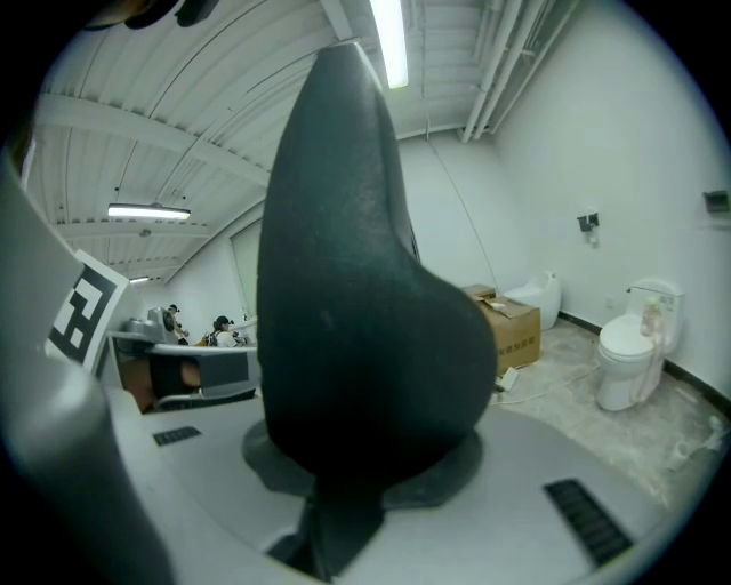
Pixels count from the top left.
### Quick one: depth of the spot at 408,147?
approx. 6.4 ft

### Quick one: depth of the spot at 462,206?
approx. 6.2 ft

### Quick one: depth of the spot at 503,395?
approx. 2.8 ft

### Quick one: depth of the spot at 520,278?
approx. 5.9 ft

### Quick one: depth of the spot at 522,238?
approx. 5.6 ft

